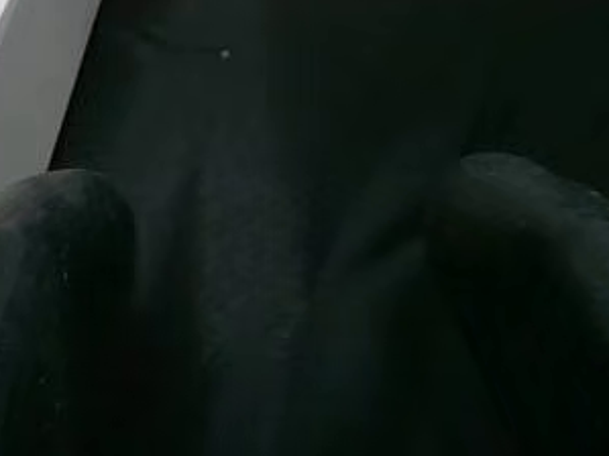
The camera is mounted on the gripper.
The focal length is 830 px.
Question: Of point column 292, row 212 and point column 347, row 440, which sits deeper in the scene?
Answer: point column 292, row 212

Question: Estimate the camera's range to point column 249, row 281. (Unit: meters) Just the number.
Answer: 0.118

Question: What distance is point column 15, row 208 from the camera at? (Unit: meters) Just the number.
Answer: 0.079

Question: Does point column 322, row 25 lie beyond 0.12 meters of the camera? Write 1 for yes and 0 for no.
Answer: 1

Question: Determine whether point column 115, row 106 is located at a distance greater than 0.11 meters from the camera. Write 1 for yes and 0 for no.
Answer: 1

